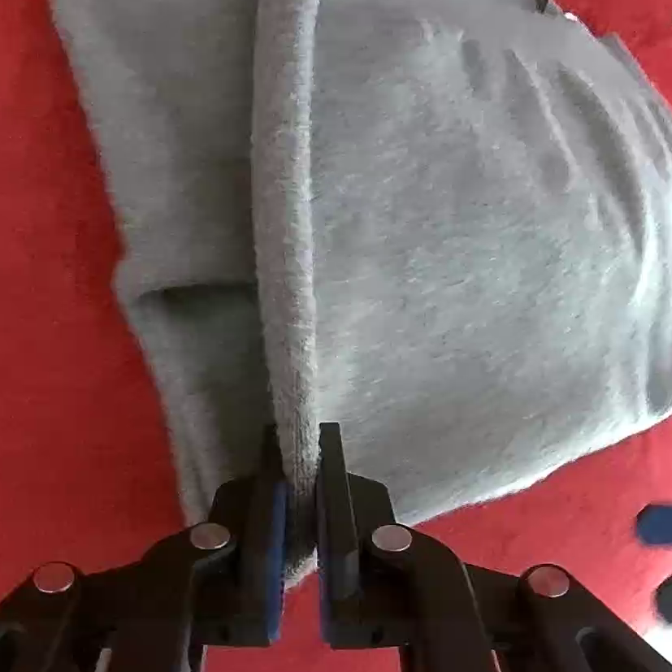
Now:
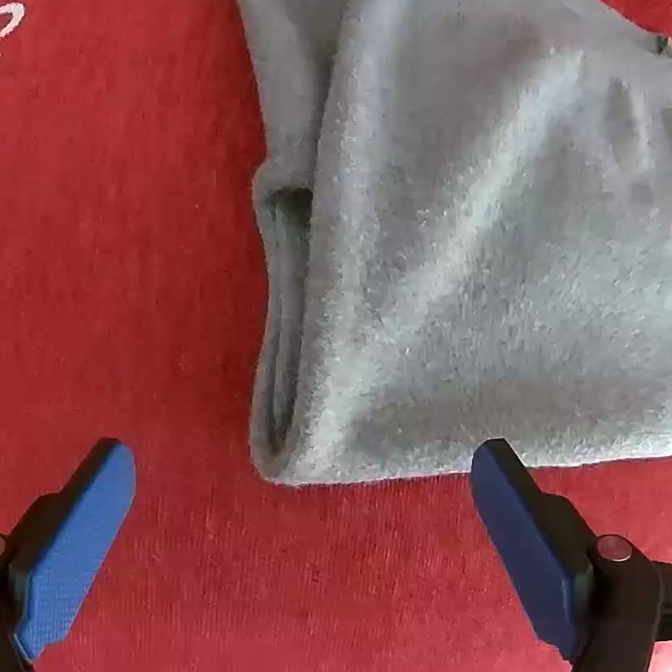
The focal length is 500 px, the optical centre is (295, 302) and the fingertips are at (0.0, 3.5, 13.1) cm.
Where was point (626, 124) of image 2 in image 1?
[526, 96]
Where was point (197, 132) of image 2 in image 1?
[40, 221]
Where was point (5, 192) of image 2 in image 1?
out of view
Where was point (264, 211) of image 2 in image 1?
[134, 314]
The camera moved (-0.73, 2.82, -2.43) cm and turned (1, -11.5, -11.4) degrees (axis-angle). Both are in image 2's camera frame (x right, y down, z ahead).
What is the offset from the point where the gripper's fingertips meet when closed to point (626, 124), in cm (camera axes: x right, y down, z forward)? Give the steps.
In image 1: (526, 96)
Lens distortion: too large to triangulate
Estimated depth ≈ 18.5 cm
Right of the camera ≈ 15.6 cm
Down from the camera ≈ -8.3 cm
From the fingertips = (right, down, depth) − fingertips = (15.6, -8.3, 18.5) − (0.0, 3.5, 13.1) = (15.6, -11.8, 5.4) cm
Would the fingertips close on that exact spot? no
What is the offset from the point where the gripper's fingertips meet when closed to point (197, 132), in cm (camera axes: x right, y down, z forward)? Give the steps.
In image 1: (40, 221)
Lens distortion: large, but it has little effect on this depth
With the camera's turn undone = (40, 221) rotated by (-1, 11.5, 11.4) degrees = (174, 200)
Shift in y = 200 − 132 = 68 px
Pixels from centre = 200 − 302 = -102 px
Depth = (focal length × move down − pixels from centre × move ahead) ÷ shift = (500 × 2.82 − (-102) × (-2.43)) ÷ 68 = (1410 − 247.86) ÷ 68 = 1162.14 ÷ 68 = 17.1 cm
Right of the camera ≈ -3.5 cm
Down from the camera ≈ -6.2 cm
From the fingertips = (right, down, depth) − fingertips = (-3.5, -6.2, 17.1) − (0.0, 3.5, 13.1) = (-3.5, -9.7, 4.0) cm
Would the fingertips close on that exact spot? no
